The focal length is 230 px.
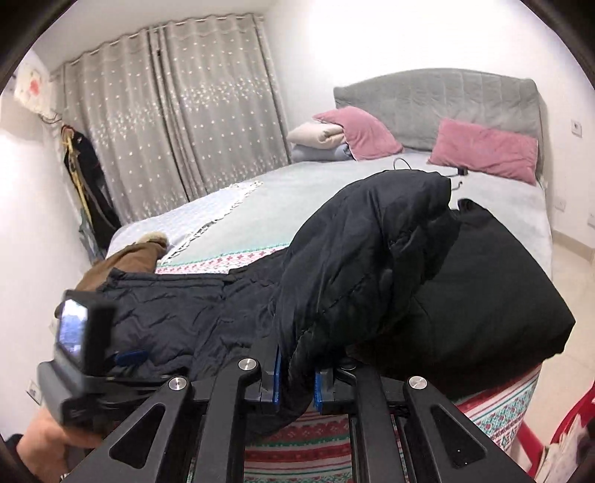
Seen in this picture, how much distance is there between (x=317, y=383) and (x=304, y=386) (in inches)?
0.64

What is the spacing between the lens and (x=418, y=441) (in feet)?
0.150

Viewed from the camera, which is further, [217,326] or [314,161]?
[314,161]

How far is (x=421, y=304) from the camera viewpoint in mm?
194

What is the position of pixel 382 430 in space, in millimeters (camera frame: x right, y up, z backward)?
(23, -48, -49)

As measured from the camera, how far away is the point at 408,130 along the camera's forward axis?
49.66 inches

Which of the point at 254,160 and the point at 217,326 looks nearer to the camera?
the point at 217,326

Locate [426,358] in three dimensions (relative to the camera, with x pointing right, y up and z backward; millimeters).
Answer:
(107, -83, -162)

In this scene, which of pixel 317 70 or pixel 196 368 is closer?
pixel 196 368

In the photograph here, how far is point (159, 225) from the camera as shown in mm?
989

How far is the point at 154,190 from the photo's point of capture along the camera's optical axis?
1.780m

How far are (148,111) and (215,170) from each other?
3.214 feet

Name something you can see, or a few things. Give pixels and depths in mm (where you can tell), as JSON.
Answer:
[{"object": "bed", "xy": [297, 193], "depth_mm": 921}, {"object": "jacket", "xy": [364, 252], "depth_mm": 77}, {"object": "red chair", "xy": [569, 420]}]

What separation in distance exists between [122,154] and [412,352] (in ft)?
7.886

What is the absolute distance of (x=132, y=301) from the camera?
33.3cm

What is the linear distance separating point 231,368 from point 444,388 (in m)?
0.205

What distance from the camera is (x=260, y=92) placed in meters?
2.005

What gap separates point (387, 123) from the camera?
4.506ft
